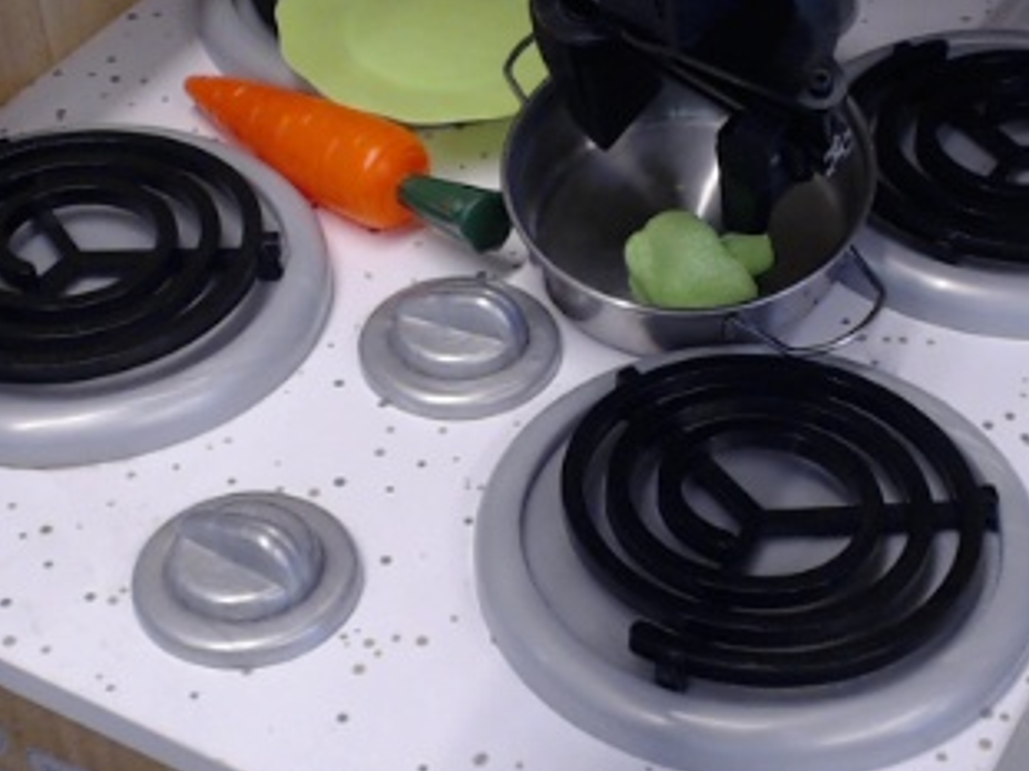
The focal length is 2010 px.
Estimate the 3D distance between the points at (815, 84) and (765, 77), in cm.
1.2
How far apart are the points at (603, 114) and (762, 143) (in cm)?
7.9
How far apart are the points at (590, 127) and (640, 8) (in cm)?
7.2
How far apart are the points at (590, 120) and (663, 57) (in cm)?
4.7
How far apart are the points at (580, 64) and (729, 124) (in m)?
0.054
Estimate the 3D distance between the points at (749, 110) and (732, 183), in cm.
2.5
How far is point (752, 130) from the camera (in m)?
0.483
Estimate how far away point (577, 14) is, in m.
0.509
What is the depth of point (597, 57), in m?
0.527
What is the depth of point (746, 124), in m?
0.484
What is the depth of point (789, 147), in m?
0.491
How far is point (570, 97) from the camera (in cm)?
53.6
